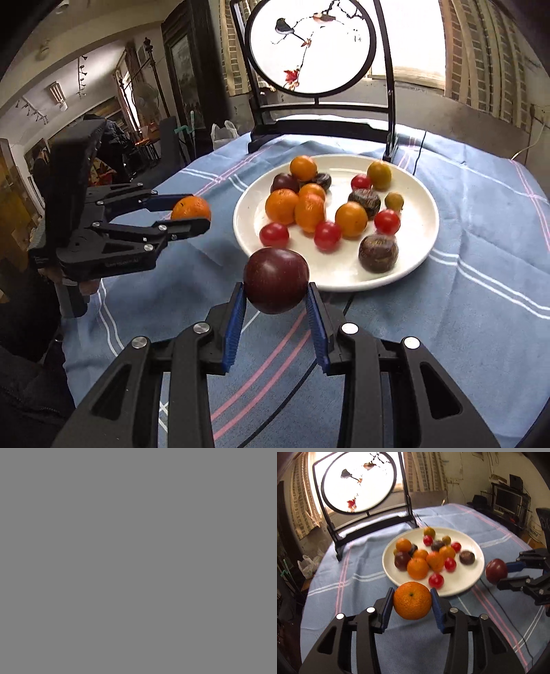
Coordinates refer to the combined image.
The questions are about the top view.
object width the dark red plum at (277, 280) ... 3.6 centimetres.
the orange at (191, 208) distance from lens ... 19.2 centimetres.
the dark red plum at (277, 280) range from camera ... 10.8 centimetres.
